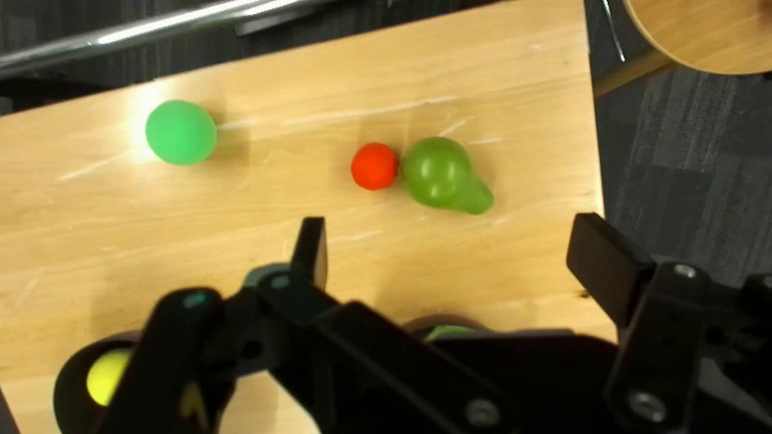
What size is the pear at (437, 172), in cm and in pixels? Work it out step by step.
True span ≈ 7.6 cm
Endpoints: (418, 141), (461, 211)
Span in the image = √((461 - 418)² + (211 - 141)²) = 82 px
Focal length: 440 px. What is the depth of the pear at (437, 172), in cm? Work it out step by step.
Depth = focal length · true span / span in the image = 440 · 7.6 / 82 = 40.8 cm
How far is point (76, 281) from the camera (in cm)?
49.7
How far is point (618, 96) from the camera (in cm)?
127.9
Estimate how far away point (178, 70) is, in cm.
126.9
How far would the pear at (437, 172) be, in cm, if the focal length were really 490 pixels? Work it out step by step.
Depth = focal length · true span / span in the image = 490 · 7.6 / 82 = 45.4 cm
